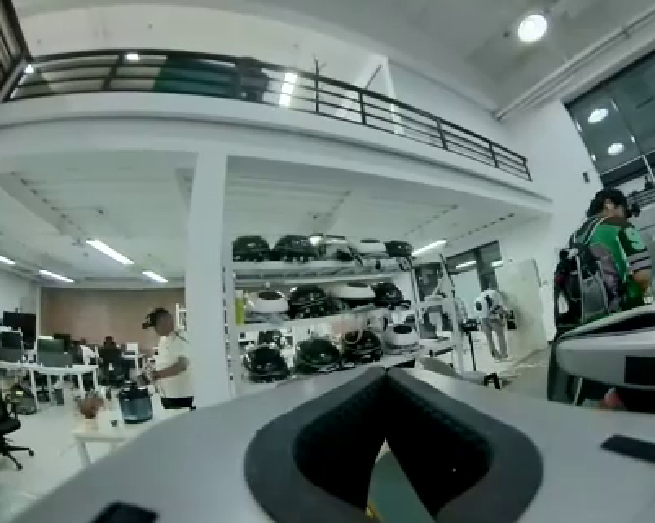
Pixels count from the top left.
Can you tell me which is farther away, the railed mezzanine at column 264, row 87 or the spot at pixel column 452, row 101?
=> The spot at pixel column 452, row 101
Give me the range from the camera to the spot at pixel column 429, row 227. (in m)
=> About 4.441 m
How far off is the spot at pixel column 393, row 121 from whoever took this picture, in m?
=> About 2.621 m
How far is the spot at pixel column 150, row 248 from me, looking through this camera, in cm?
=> About 407.1 cm
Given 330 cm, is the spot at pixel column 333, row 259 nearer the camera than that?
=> Yes
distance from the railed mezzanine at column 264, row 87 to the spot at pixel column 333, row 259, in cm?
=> About 185.4 cm
